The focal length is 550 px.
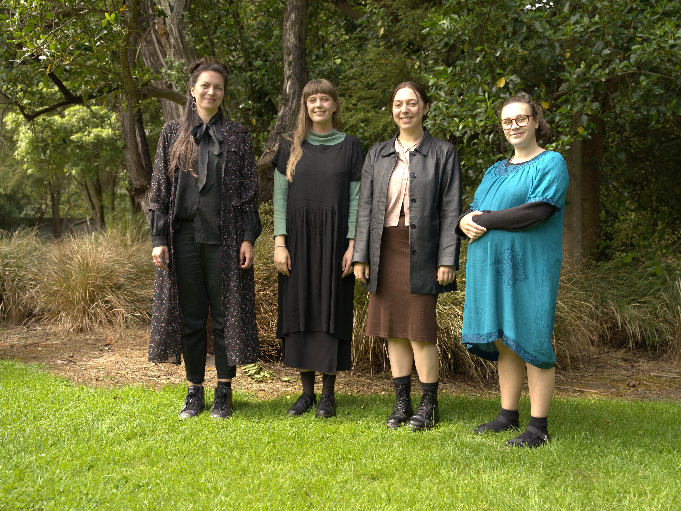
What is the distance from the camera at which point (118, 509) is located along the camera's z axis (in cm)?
214

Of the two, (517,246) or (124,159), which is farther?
(124,159)

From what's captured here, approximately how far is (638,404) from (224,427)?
2987 mm

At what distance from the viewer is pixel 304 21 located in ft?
18.8

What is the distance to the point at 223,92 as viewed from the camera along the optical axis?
3428 millimetres

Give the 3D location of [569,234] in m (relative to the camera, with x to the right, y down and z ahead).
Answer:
(2.93, -0.27, 7.07)

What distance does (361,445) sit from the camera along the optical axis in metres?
2.85

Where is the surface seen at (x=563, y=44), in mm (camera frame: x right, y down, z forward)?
(2153, -2038, 5325)

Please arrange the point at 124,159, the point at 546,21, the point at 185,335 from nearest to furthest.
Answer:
the point at 185,335 → the point at 546,21 → the point at 124,159

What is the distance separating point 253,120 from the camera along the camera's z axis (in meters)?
7.00

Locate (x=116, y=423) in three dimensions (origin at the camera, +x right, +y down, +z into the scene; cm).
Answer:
(-127, 95, 310)

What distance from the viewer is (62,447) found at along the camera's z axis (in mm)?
2740

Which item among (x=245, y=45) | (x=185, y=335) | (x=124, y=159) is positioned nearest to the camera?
(x=185, y=335)

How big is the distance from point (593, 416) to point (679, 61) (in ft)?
9.39

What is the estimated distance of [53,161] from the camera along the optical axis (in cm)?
1016

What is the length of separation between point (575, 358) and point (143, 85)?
504 centimetres

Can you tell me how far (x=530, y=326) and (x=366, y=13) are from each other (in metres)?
6.03

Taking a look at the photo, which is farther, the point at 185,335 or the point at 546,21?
the point at 546,21

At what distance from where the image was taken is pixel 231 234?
3.32 m

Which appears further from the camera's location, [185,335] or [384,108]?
[384,108]

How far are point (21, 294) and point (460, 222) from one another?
6175mm

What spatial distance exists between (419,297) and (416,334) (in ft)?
0.69

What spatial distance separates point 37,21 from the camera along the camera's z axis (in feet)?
13.6
